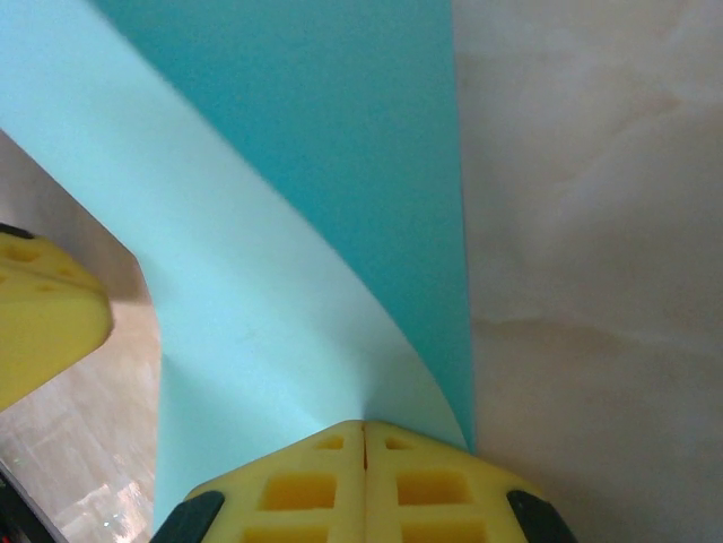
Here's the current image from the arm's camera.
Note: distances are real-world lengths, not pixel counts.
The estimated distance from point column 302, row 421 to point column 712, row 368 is 8 centimeters.
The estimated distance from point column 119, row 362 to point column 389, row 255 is 13 centimeters.
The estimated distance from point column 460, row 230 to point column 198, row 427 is 11 centimeters.
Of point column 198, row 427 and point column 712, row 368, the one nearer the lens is point column 712, row 368.
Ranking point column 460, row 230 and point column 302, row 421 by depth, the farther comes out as point column 302, row 421.
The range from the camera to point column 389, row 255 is 8 centimeters.
